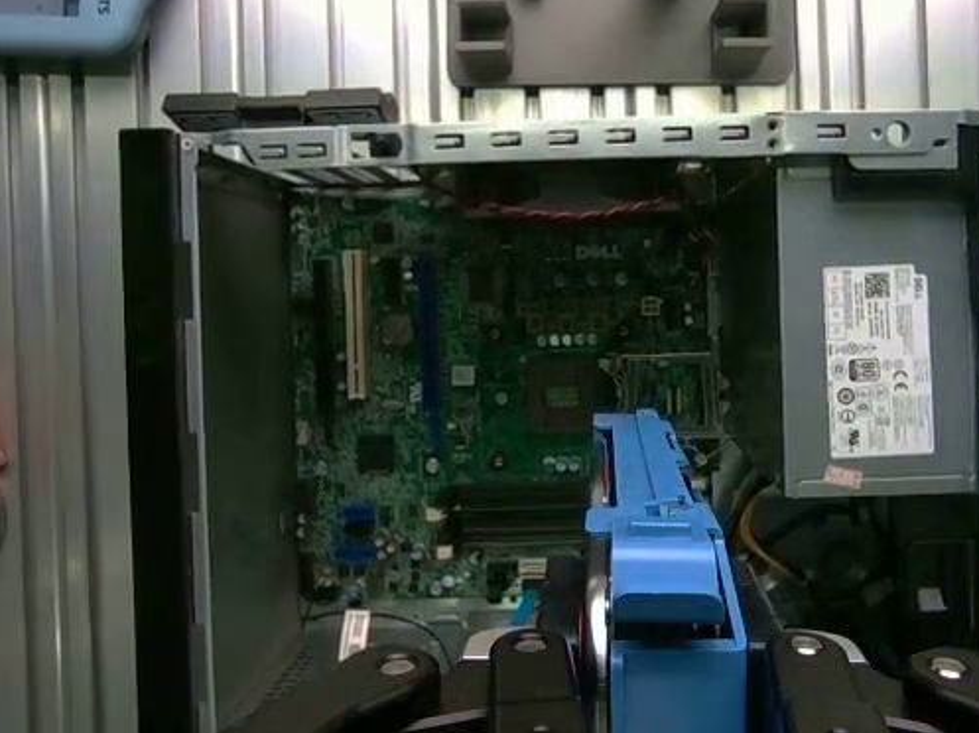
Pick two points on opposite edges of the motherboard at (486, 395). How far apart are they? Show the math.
Actual size ≈ 24.6 cm
Endpoints: (297, 400), (720, 391)
Apparent size = √((720 − 297)² + (400 − 391)²) = 423 px
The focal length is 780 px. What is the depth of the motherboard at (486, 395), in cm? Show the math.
Distance from the camera = focal length × actual size ÷ apparent size = 780 × 24.6 ÷ 423 = 45.4 cm
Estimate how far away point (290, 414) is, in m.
0.45
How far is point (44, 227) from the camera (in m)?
0.47
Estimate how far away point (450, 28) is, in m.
0.46
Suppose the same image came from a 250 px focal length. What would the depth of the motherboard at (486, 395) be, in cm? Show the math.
Distance from the camera = focal length × actual size ÷ apparent size = 250 × 24.6 ÷ 423 = 14.5 cm
